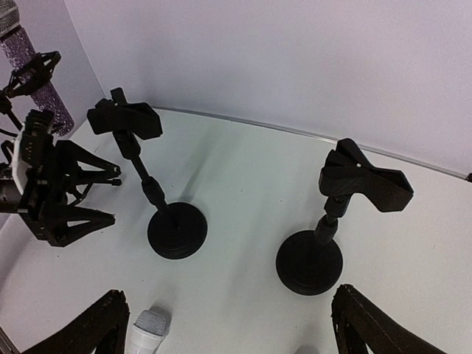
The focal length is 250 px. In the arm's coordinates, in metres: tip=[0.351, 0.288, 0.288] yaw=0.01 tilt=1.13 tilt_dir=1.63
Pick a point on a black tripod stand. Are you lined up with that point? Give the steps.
Black tripod stand: pixel (178, 228)
Where the gripper would land if lowered vertically: (252, 335)
Error right in the picture ≈ -0.120 m
Error up in the picture ≈ 0.181 m
Picture right, in the arm's axes = (cos(yaw), sin(yaw)) = (cos(0.01), sin(0.01)) = (1.000, 0.010)
Picture up, in the arm's axes = (-sin(yaw), cos(yaw)) = (-0.010, 1.000)
Move = error right × picture right + error up × picture up = -0.120 × (1.000, 0.010) + 0.181 × (-0.010, 1.000) = (-0.122, 0.180) m
Target = tip + move = (0.351, 0.288) + (-0.122, 0.180) = (0.229, 0.468) m
Length of the move = √((-0.122)² + 0.180²) = 0.217 m
Lined up (within 0.02 m)? 0.217 ≥ 0.02, so no
